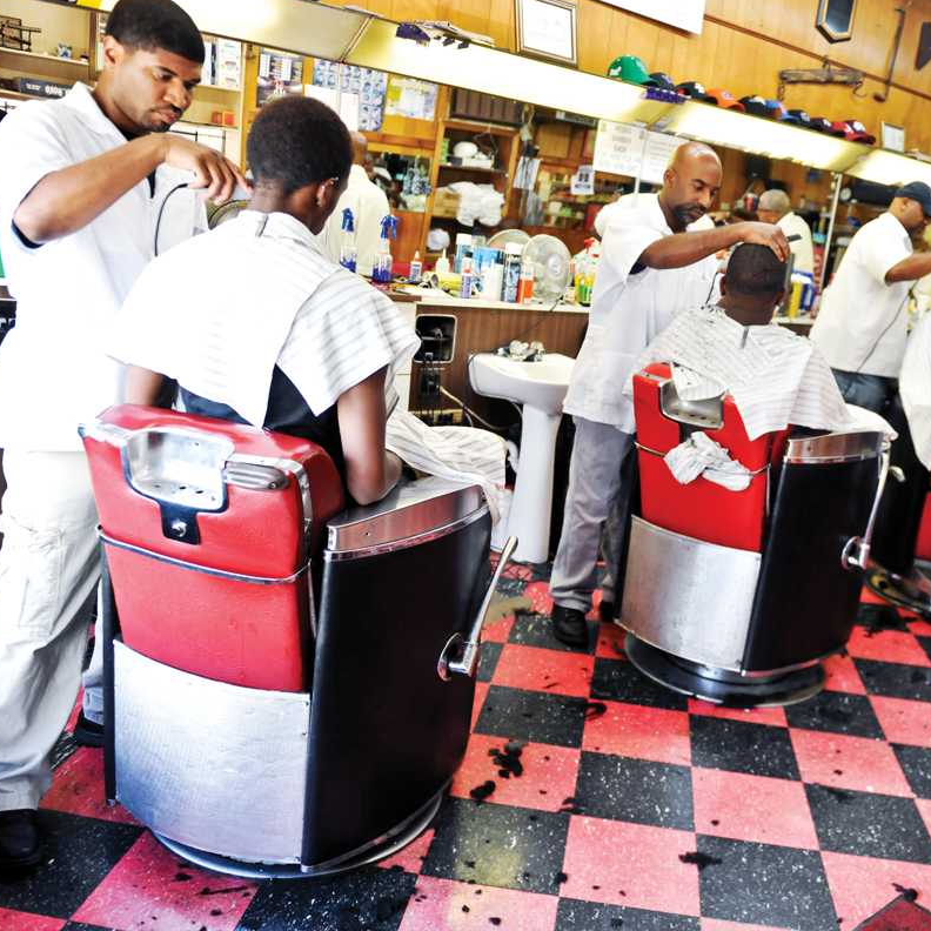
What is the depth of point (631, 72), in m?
4.406
